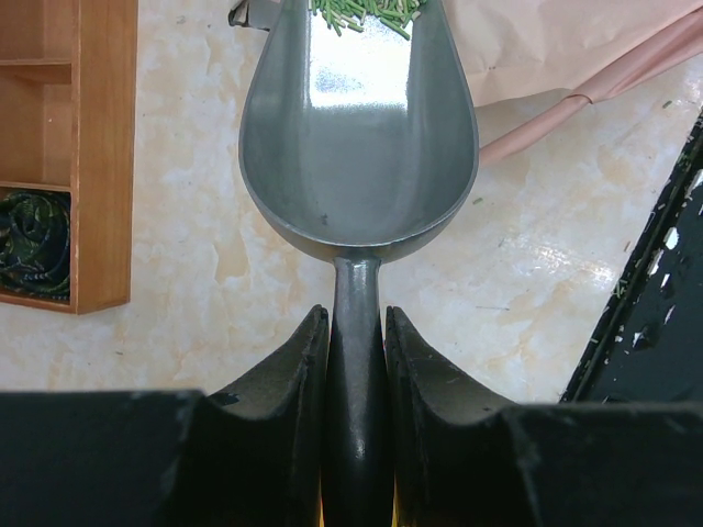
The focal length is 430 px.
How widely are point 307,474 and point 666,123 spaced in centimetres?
26.5

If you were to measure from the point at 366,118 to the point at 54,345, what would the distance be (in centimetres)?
35.8

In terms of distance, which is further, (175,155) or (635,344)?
(175,155)

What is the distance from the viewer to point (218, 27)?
0.30m

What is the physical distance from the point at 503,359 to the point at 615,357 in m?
0.06

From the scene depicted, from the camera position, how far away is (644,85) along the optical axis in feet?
0.78

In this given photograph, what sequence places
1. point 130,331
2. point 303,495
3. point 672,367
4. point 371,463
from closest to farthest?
point 303,495 < point 371,463 < point 672,367 < point 130,331

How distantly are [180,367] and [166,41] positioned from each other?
248 millimetres

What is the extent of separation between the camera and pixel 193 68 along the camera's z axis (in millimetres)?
310

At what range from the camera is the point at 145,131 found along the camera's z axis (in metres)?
0.33

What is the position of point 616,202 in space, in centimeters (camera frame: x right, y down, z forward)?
(15.0, -3.6, 24.6)

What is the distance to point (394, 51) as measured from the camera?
0.18 metres

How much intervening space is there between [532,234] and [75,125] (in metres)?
0.30

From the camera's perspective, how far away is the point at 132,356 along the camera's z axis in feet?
1.15

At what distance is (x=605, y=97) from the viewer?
16.7 cm

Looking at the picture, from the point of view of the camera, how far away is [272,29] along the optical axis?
16.4cm

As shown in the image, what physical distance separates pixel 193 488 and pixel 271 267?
10.86 inches

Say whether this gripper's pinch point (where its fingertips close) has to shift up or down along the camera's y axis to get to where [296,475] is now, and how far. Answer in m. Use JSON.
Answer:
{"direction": "down", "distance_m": 0.017}

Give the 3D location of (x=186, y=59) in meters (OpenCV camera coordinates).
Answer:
(-0.125, -0.149, 0.311)

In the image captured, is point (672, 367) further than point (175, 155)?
No

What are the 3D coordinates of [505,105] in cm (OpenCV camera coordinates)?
(9.0, -9.5, 25.7)

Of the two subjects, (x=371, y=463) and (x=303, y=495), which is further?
(x=371, y=463)

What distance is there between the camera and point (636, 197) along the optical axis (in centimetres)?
24.3

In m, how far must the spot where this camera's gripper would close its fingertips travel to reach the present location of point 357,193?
0.05

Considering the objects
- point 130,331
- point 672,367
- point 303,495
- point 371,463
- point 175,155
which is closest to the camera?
point 303,495

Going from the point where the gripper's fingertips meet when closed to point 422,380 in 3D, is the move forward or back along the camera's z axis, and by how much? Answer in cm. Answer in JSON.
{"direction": "back", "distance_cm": 6.2}

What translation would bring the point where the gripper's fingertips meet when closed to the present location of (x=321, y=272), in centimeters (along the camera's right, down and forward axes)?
(-2.6, -1.3, 15.0)
